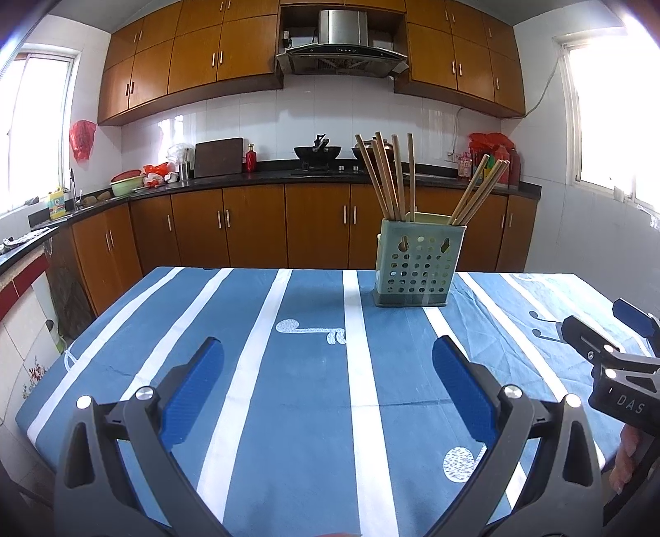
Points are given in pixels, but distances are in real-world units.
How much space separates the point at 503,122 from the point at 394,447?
8.963ft

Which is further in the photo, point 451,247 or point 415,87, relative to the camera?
point 415,87

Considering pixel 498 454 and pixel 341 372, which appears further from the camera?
pixel 341 372

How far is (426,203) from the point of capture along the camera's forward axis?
4.885 feet

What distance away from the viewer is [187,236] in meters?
1.48

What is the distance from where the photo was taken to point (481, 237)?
1.59m

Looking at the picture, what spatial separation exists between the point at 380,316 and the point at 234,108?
6.777 ft

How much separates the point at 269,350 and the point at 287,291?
0.15m

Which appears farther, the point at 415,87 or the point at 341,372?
the point at 415,87

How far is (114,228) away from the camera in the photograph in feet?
3.97

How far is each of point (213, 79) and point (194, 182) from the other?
759 mm

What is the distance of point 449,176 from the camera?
195.3 centimetres

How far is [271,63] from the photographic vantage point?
1.24 metres

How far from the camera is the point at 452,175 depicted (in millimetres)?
1950

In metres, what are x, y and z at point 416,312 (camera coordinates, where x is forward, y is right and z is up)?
(0.396, 0.142, -0.071)

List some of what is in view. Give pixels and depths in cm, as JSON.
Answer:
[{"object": "pale green perforated utensil holder", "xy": [419, 264], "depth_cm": 37.9}, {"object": "wok", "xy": [317, 151], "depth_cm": 146.9}, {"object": "blue striped tablecloth", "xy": [314, 388], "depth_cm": 25.7}]

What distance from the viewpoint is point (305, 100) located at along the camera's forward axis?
5.505 ft

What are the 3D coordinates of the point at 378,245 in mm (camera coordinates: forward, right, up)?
(403, 79, 38)
